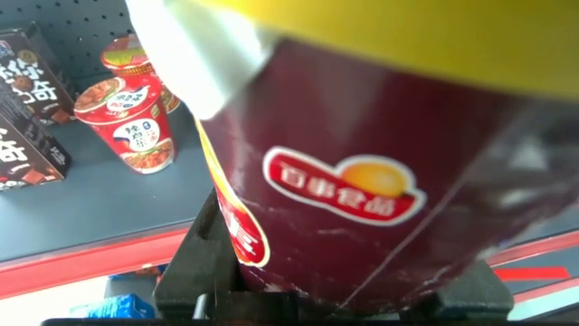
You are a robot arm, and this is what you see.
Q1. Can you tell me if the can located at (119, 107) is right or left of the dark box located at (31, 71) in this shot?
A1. Right

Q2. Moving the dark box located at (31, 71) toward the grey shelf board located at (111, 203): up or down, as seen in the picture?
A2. Down

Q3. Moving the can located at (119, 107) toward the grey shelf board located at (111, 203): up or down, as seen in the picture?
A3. Down

